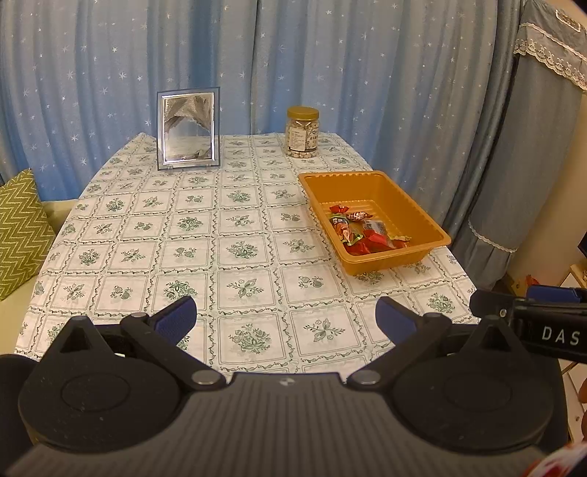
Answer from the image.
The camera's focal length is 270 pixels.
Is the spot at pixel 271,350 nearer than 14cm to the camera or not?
no
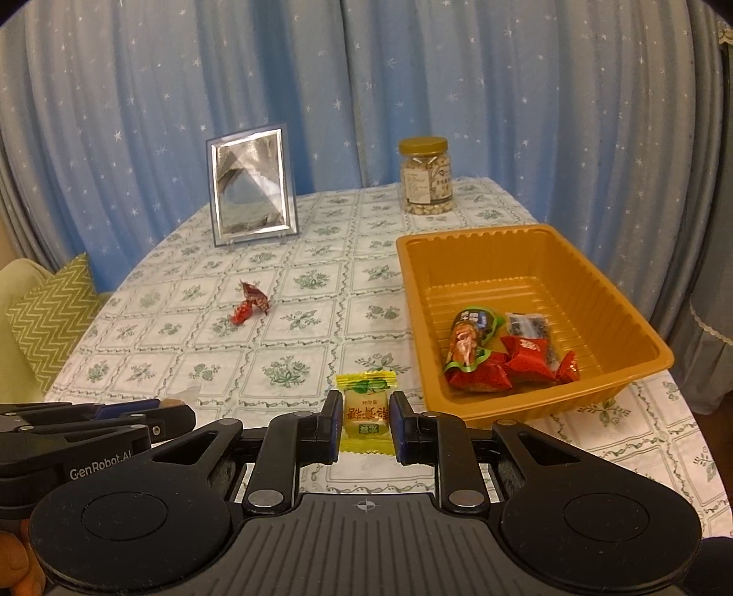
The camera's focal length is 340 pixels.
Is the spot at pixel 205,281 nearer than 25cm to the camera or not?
no
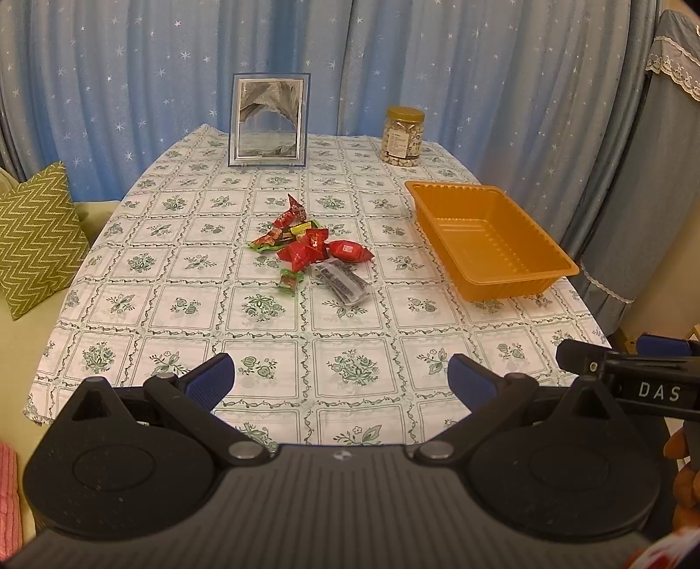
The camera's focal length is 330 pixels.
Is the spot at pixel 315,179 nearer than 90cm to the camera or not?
yes
